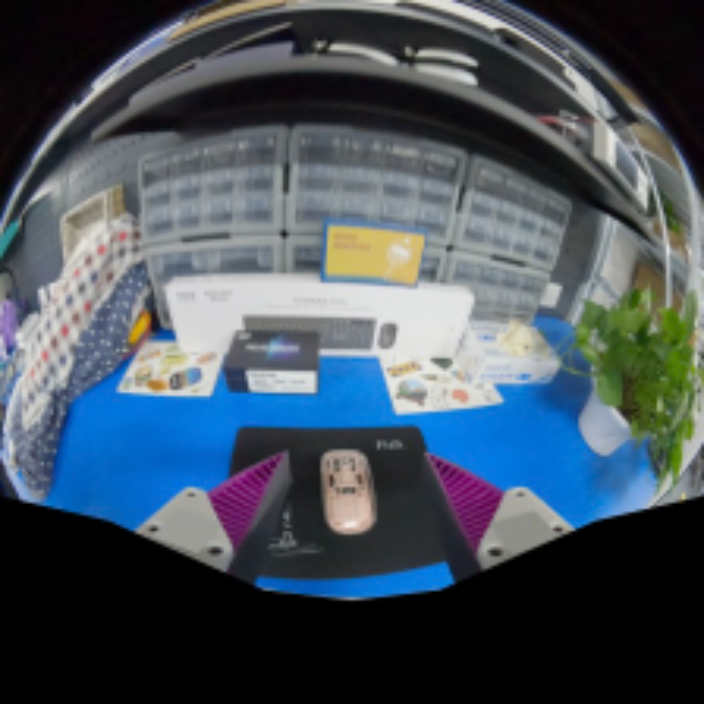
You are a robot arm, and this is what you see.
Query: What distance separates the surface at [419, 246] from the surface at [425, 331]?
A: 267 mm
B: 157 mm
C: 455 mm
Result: B
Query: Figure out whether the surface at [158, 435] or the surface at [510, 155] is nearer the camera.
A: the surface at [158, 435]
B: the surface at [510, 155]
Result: A
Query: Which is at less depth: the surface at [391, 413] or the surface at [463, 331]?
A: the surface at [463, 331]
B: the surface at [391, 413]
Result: B
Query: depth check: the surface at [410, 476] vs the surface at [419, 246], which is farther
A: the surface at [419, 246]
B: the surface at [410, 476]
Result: A
